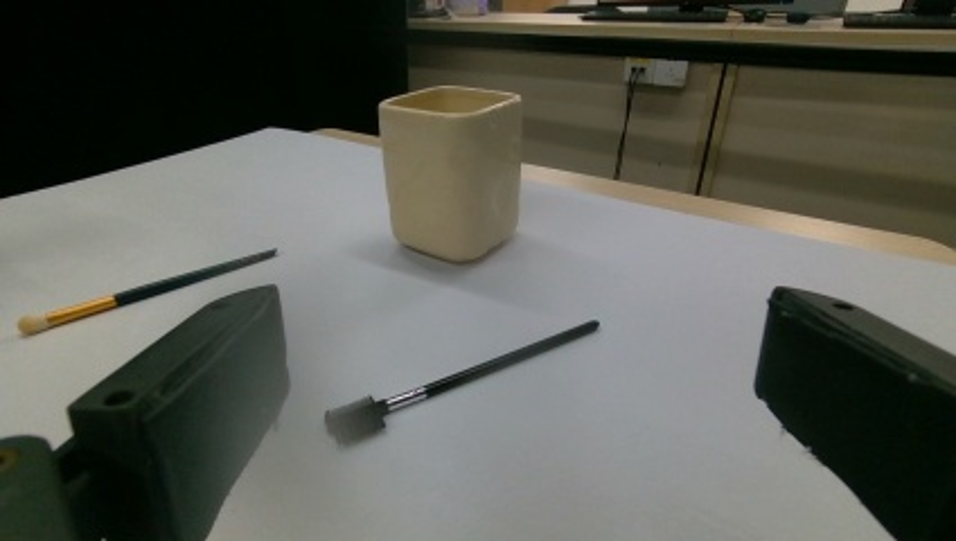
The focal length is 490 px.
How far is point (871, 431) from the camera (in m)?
0.063
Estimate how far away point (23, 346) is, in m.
0.288
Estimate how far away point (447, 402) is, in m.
0.244
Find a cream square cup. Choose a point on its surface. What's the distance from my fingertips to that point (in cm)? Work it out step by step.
Where the fingertips would meet: at (515, 306), depth ≈ 11.2 cm
Cream square cup: at (449, 127), depth ≈ 30.3 cm
Ahead = object depth - fingertip depth = 30.3 - 11.2 = 19.1 cm
Right of the fingertips ≈ -2.5 cm
Down from the fingertips ≈ -9.7 cm
Straight-line distance = sqrt(ahead^2 + right^2 + down^2) = sqrt(19.1^2 + (-2.5)^2 + (-9.7)^2) = 21.6 cm
